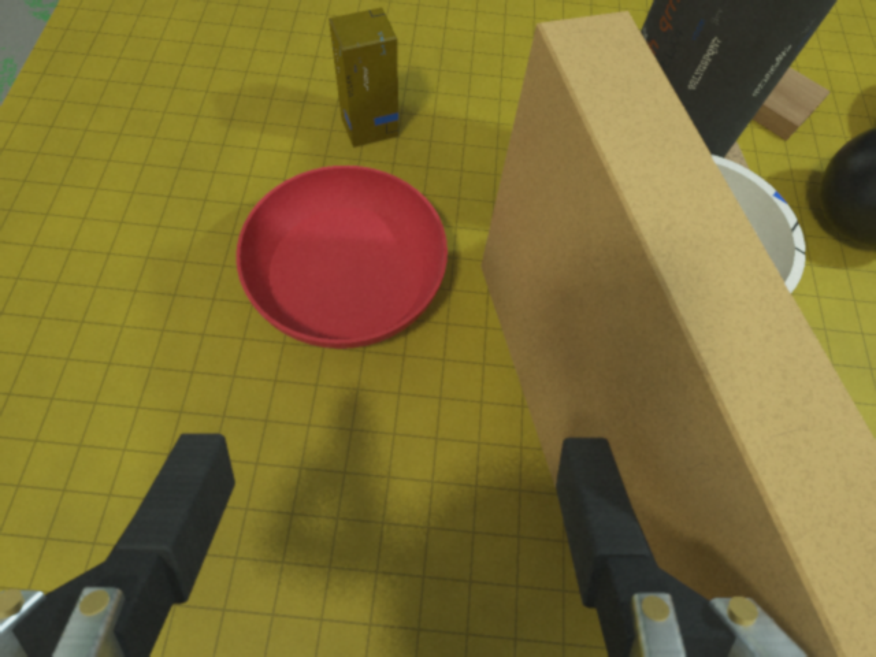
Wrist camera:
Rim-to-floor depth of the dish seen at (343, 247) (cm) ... 1.9
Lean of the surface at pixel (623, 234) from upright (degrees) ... 0
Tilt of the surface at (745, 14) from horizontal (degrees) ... 90
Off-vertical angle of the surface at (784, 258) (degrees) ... 1
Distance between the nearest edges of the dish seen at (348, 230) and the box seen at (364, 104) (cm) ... 3.2
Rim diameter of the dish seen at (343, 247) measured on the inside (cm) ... 8.4
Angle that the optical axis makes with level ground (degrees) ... 65
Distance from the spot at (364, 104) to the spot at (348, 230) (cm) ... 6.1
